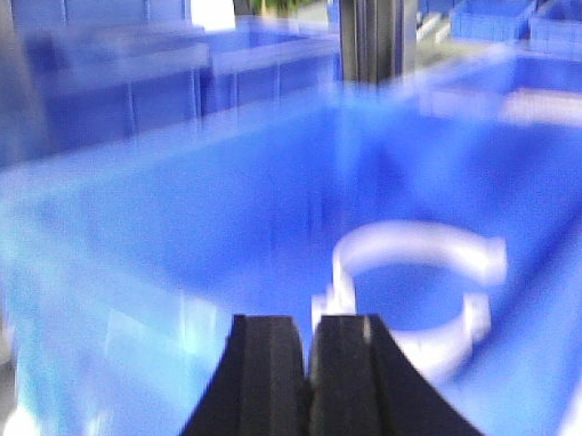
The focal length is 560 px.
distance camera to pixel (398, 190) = 624mm
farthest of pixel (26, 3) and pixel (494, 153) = Pixel (26, 3)
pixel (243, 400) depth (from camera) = 89mm
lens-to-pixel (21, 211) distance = 362mm
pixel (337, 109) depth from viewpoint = 629mm
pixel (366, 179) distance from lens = 645mm
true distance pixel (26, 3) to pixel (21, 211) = 796mm
